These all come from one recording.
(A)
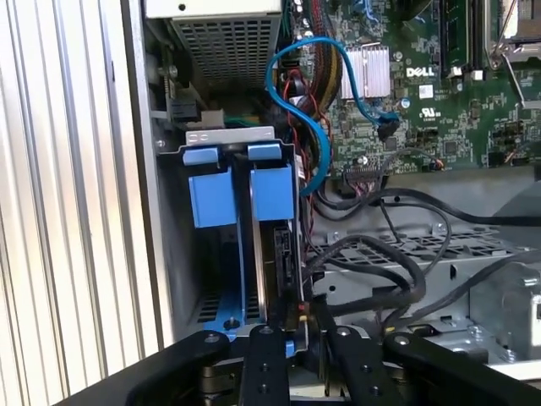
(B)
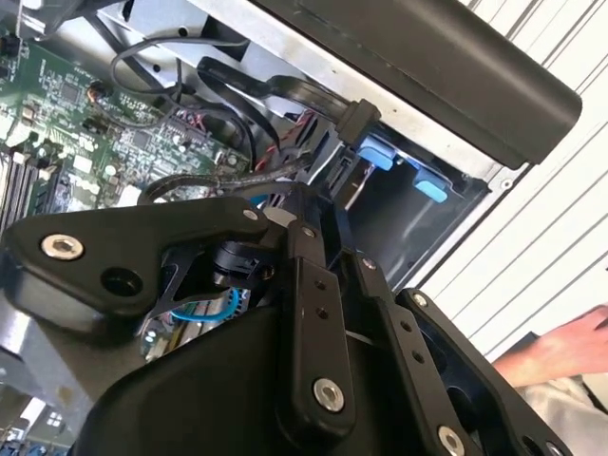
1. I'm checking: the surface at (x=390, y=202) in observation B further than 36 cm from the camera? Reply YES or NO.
NO
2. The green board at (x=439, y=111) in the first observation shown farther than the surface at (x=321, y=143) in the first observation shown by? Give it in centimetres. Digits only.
10.7
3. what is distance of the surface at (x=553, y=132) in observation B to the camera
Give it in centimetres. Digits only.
15.1
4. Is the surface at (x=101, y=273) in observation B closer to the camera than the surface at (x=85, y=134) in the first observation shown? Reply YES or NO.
YES
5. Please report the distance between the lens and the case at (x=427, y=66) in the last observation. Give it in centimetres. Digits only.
13.9
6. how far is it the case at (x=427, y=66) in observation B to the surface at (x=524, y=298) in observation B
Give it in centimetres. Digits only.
36.7
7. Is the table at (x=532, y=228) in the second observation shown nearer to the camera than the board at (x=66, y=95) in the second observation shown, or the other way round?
board
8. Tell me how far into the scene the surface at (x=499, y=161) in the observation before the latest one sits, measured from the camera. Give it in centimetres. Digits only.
31.6
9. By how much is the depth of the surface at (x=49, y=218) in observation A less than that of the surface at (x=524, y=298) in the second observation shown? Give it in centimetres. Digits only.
10.2
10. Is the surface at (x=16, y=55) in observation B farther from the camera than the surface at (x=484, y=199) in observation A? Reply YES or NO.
NO
